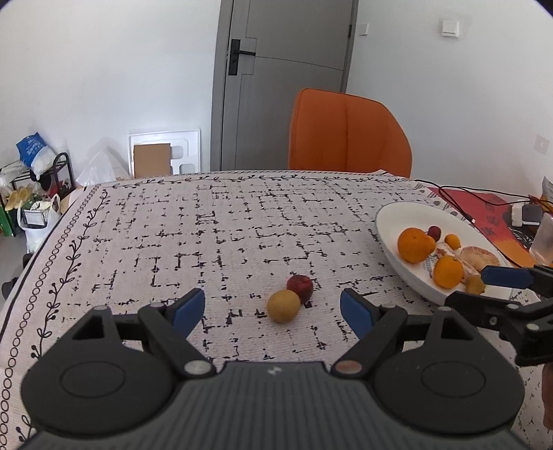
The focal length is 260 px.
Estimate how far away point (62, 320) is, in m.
0.159
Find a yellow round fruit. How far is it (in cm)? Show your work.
Location: (283, 305)
Edges: (274, 321), (291, 291)
Apparent size = √((291 − 274)² + (321 − 291)²) = 34 px
True size ≈ 2.8 cm
Depth = focal length × true size ÷ apparent size = 260 × 2.8 ÷ 34 = 21.4 cm
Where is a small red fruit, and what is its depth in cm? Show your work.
Location: (298, 283)
Edges: (291, 276), (310, 295)
Apparent size = √((310 − 291)² + (295 − 276)²) = 27 px
True size ≈ 2.4 cm
Depth = focal length × true size ÷ apparent size = 260 × 2.4 ÷ 27 = 23.1 cm
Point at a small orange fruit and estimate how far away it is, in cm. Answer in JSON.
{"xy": [448, 269], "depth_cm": 23.3}
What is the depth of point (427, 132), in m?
0.984
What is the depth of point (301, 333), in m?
0.198
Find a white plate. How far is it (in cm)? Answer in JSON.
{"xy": [394, 217], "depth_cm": 31.7}
